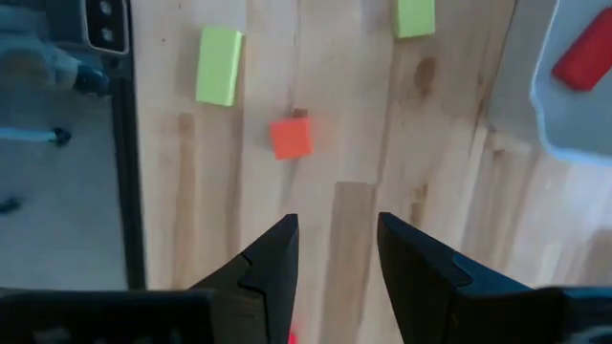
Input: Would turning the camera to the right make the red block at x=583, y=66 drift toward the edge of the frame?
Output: no
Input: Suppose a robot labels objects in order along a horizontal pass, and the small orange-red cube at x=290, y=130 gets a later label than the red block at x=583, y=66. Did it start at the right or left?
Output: right
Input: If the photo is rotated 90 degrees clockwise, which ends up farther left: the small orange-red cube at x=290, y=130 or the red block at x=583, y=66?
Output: the small orange-red cube
